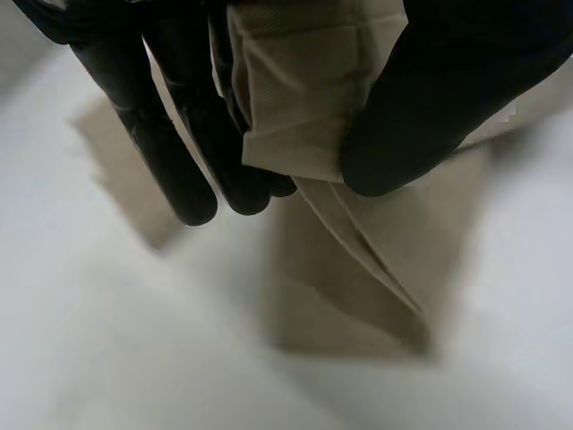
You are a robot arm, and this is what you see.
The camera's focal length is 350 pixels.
Compare the depth of the spot at (16, 325) and the spot at (261, 403). Which is farther? Answer in a sentence.
Answer: In terms of distance to the camera, between the spot at (16, 325) and the spot at (261, 403) the larger belongs to the spot at (16, 325).
So how far away from us is the spot at (34, 246) in this picture? No need to be exact. Answer in a sentence.
Answer: The camera sees the spot at (34, 246) at a depth of 36 cm.
What's the camera's distance to the spot at (101, 276)? No need to be exact. Tell me briefly.
Answer: The spot at (101, 276) is at a depth of 33 cm.
What's the distance to the spot at (81, 212) from the camera position? No need to be exact. Answer in a sentence.
Answer: In camera coordinates, the spot at (81, 212) has a depth of 37 cm.
distance from camera to the spot at (162, 385)? No need to be exact. Answer in a sentence.
Answer: The camera's distance to the spot at (162, 385) comes out to 27 cm.
Need depth of the spot at (61, 228) from the camera. No need to be exact. Tell me briefly.
Answer: The spot at (61, 228) sits 36 cm from the camera.
